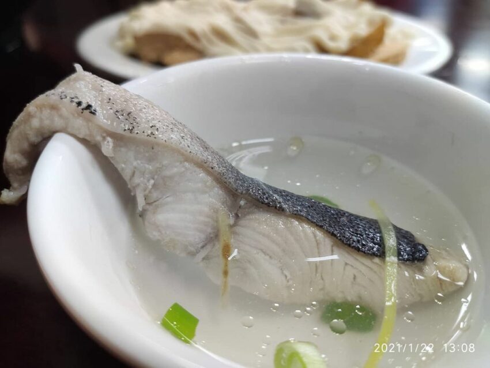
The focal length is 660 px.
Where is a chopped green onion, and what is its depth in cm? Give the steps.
Location: (350, 315)
Edge pixels: (324, 310), (375, 321)
Size in the image = √((375 − 324)² + (321 − 310)²) = 52 px
Physical size ≈ 1.5 cm
Distance from the camera = focal length × physical size ÷ size in the image = 660 × 1.5 ÷ 52 = 19.0 cm
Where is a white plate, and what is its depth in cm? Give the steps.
Location: (131, 67)
Edge pixels: (76, 47), (451, 47)
Size in the image = 451 − 76 = 375 px
Physical size ≈ 19.1 cm
Distance from the camera = focal length × physical size ÷ size in the image = 660 × 19.1 ÷ 375 = 33.6 cm
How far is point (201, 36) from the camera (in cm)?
32.3
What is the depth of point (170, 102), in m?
0.22
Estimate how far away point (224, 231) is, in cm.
19.5
